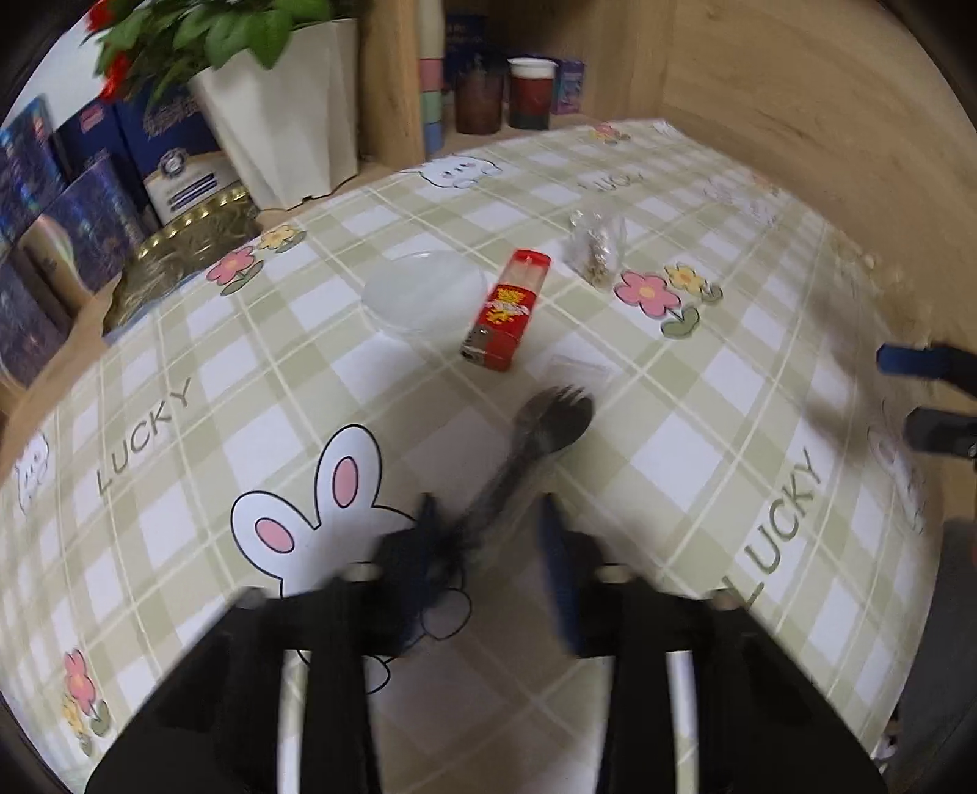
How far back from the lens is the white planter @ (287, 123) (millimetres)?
Approx. 229 mm
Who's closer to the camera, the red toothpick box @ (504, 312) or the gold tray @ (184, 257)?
The red toothpick box
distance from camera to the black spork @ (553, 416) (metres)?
Approx. 0.153 m
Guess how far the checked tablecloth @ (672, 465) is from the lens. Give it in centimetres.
Approx. 14.1 cm
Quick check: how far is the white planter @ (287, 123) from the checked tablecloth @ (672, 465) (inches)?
Approx. 15.2 in
